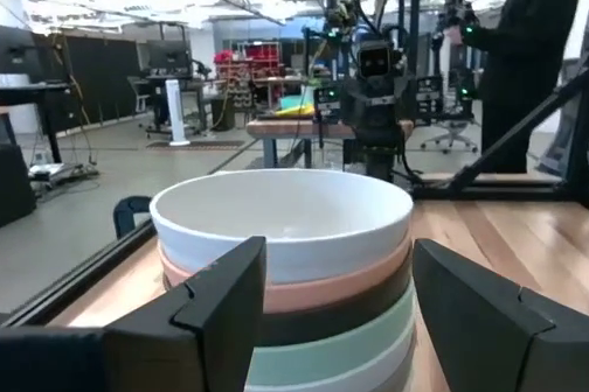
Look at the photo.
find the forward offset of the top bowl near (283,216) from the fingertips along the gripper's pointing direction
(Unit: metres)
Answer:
roughly 0.172 m
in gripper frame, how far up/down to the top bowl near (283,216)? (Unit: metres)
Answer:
0.063 m down
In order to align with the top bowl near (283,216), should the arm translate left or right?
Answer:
left
